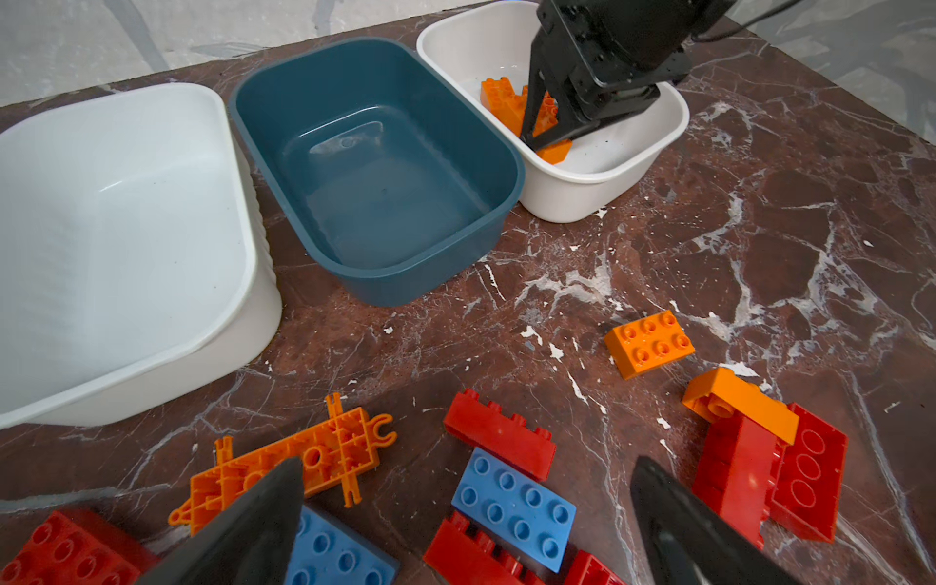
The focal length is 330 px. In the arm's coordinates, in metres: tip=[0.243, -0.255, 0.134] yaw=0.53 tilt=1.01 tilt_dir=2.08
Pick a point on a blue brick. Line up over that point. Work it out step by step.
Blue brick: at (498, 496)
Going straight down, the gripper lands at: (456, 492)
Error right in the image ≈ 0.024 m
Error up in the image ≈ -0.002 m
Image right, in the arm's axes = (cos(yaw), sin(yaw)) = (cos(0.53), sin(0.53)) = (0.863, 0.506)
Image up, in the arm's axes = (-sin(yaw), cos(yaw)) = (-0.506, 0.863)
Move = error right * image right + error up * image up = 0.024 * (0.863, 0.506) + (-0.002) * (-0.506, 0.863) = (0.022, 0.010) m
Goal = tip + move = (0.243, -0.255) + (0.022, 0.010) = (0.265, -0.245) m
Length of the move = sqrt(0.022^2 + 0.010^2) = 0.024 m
Lined up to begin with (within 0.02 m)? 0.024 >= 0.02, so no
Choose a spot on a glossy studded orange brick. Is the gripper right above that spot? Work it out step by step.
Glossy studded orange brick: at (648, 344)
Going straight down, the gripper lands at: (456, 492)
Error right in the image ≈ 0.134 m
Error up in the image ≈ 0.083 m
Image right, in the arm's axes = (cos(yaw), sin(yaw)) = (cos(0.53), sin(0.53)) = (0.863, 0.506)
Image up, in the arm's axes = (-sin(yaw), cos(yaw)) = (-0.506, 0.863)
Move = error right * image right + error up * image up = 0.134 * (0.863, 0.506) + 0.083 * (-0.506, 0.863) = (0.074, 0.139) m
Goal = tip + move = (0.243, -0.255) + (0.074, 0.139) = (0.317, -0.116) m
Length of the move = sqrt(0.074^2 + 0.139^2) = 0.157 m
Lined up (within 0.02 m)? 0.157 >= 0.02, so no
